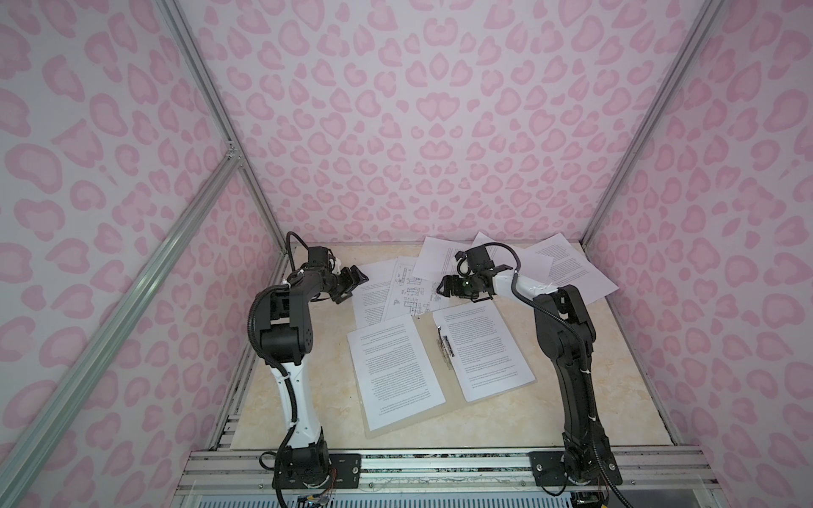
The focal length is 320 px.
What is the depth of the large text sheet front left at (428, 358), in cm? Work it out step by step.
Actual size: about 28.6 cm
Opposite edges: (410, 314), (446, 401)
Apparent size = sqrt((446 - 410)^2 + (401 - 314)^2) = 94 px
Depth = focal length * actual size / apparent size = 320 * 28.6 / 94 = 97.4 cm
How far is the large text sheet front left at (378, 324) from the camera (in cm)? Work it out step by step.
Actual size: about 20.7 cm
Opposite edges: (346, 333), (410, 314)
Apparent size = sqrt((410 - 346)^2 + (333 - 314)^2) = 67 px
Depth = focal length * actual size / apparent size = 320 * 20.7 / 67 = 98.9 cm
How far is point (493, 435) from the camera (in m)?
0.804
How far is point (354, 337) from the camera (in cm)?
98.3
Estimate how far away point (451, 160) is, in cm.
100.7
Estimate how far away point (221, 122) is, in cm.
87.4
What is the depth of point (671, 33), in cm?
75.4
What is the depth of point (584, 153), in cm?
98.6
